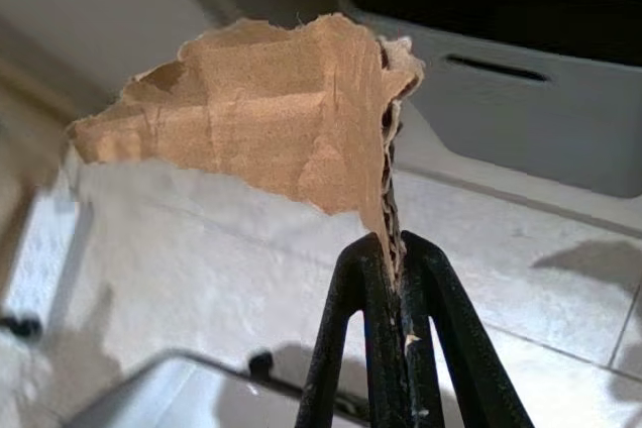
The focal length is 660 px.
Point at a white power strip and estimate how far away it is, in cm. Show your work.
Location: (47, 252)
Opposite edges: (28, 317), (69, 189)
Apparent size = √((69 - 28)² + (317 - 189)²) = 134 px
Physical size ≈ 20.8 cm
Depth = focal length × physical size / apparent size = 660 × 20.8 / 134 = 102.4 cm
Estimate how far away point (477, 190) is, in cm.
77.5
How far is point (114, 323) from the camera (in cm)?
93.4
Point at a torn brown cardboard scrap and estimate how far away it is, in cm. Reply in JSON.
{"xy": [268, 109], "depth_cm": 12.5}
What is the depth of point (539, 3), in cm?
58.0
